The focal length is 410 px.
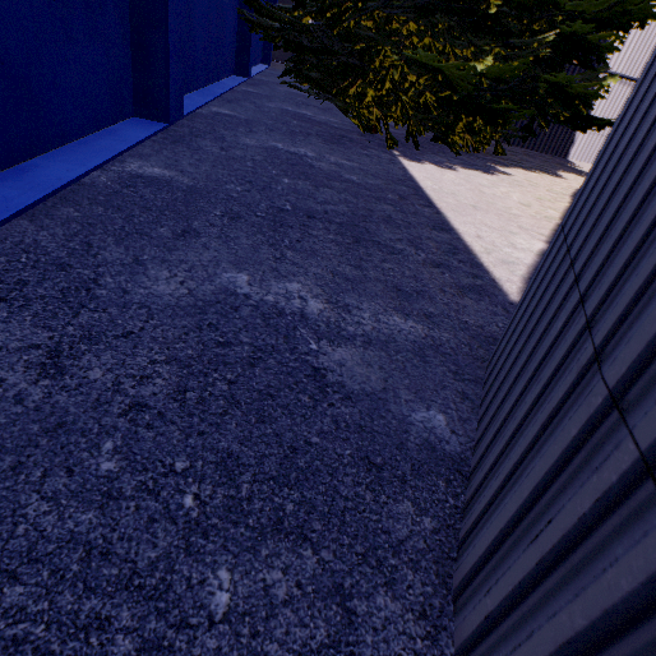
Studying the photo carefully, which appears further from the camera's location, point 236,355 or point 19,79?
point 19,79

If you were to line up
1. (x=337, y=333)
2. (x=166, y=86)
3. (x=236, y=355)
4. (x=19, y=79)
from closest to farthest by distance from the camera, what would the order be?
(x=236, y=355) → (x=337, y=333) → (x=19, y=79) → (x=166, y=86)

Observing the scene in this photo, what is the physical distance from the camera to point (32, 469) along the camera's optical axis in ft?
4.99

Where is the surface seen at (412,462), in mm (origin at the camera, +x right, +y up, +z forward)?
(394, -618, 1900)

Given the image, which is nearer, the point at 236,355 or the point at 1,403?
the point at 1,403

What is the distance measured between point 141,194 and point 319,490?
3342 millimetres

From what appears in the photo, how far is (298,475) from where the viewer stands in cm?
172

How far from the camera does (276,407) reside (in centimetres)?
200

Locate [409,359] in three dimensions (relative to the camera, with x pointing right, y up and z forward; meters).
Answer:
(0.51, -0.19, 2.55)

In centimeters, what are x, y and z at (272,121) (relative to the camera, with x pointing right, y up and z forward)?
(-115, 432, 842)

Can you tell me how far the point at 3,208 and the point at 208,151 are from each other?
3.10 meters

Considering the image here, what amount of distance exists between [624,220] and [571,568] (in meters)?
1.01

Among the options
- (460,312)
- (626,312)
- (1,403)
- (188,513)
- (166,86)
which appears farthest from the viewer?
(166,86)

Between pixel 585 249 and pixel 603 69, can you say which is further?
pixel 603 69

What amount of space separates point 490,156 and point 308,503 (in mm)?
11770

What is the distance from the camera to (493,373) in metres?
2.33

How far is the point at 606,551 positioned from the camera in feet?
2.60

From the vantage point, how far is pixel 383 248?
3965 mm

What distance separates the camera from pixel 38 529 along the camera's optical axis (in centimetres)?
137

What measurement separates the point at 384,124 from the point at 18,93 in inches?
263

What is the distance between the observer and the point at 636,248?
1.08 m

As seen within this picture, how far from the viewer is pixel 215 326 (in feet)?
7.96

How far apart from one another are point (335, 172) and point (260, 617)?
5695 mm
